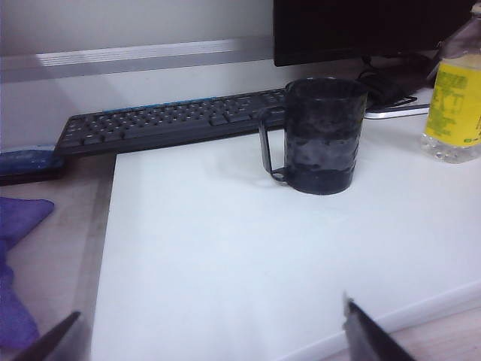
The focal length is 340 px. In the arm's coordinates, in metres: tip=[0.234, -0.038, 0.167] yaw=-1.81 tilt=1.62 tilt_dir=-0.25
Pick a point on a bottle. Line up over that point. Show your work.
Bottle: pixel (455, 98)
Spot straight below the gripper: below the image
Offset right in the image ≈ 0.228 m
Offset up in the image ≈ 0.297 m
Image right, in the arm's axes = (cos(yaw), sin(yaw)) = (cos(-1.81), sin(-1.81)) = (-0.237, -0.972)
Image up, in the arm's axes = (-sin(yaw), cos(yaw)) = (0.972, -0.237)
Move = offset right * image right + offset up * image up = 0.228 * (-0.237, -0.972) + 0.297 * (0.972, -0.237) = (0.235, -0.292) m
Goal = tip + move = (0.234, -0.038) + (0.235, -0.292) = (0.469, -0.330) m
Length of the move = sqrt(0.235^2 + (-0.292)^2) = 0.375 m
Lined up already (within 0.02 m)? 0.375 >= 0.02, so no
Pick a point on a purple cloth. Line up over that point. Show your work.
Purple cloth: pixel (16, 219)
Spot straight below the gripper: below the image
Offset right in the image ≈ -0.258 m
Offset up in the image ≈ 0.259 m
Image right, in the arm's axes = (cos(yaw), sin(yaw)) = (cos(-1.81), sin(-1.81)) = (-0.237, -0.972)
Image up, in the arm's axes = (-sin(yaw), cos(yaw)) = (0.972, -0.237)
Move = offset right * image right + offset up * image up = -0.258 * (-0.237, -0.972) + 0.259 * (0.972, -0.237) = (0.313, 0.189) m
Goal = tip + move = (0.234, -0.038) + (0.313, 0.189) = (0.547, 0.151) m
Length of the move = sqrt(0.313^2 + 0.189^2) = 0.366 m
Lined up already (within 0.02 m)? 0.366 >= 0.02, so no
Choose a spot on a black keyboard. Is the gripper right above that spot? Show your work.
Black keyboard: pixel (173, 121)
Spot straight below the gripper: below the image
Offset right in the image ≈ -0.096 m
Offset up in the image ≈ 0.395 m
Image right, in the arm's axes = (cos(yaw), sin(yaw)) = (cos(-1.81), sin(-1.81)) = (-0.237, -0.972)
Image up, in the arm's axes = (-sin(yaw), cos(yaw)) = (0.972, -0.237)
Move = offset right * image right + offset up * image up = -0.096 * (-0.237, -0.972) + 0.395 * (0.972, -0.237) = (0.407, 0.000) m
Goal = tip + move = (0.234, -0.038) + (0.407, 0.000) = (0.641, -0.038) m
Length of the move = sqrt(0.407^2 + 0.000^2) = 0.407 m
Lined up (within 0.02 m)? 0.407 >= 0.02, so no
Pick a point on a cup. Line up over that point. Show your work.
Cup: pixel (325, 135)
Spot straight below the gripper: below the image
Offset right in the image ≈ 0.079 m
Offset up in the image ≈ 0.230 m
Image right, in the arm's axes = (cos(yaw), sin(yaw)) = (cos(-1.81), sin(-1.81)) = (-0.237, -0.972)
Image up, in the arm's axes = (-sin(yaw), cos(yaw)) = (0.972, -0.237)
Move = offset right * image right + offset up * image up = 0.079 * (-0.237, -0.972) + 0.230 * (0.972, -0.237) = (0.205, -0.131) m
Goal = tip + move = (0.234, -0.038) + (0.205, -0.131) = (0.439, -0.169) m
Length of the move = sqrt(0.205^2 + (-0.131)^2) = 0.243 m
Lined up already (within 0.02 m)? 0.243 >= 0.02, so no
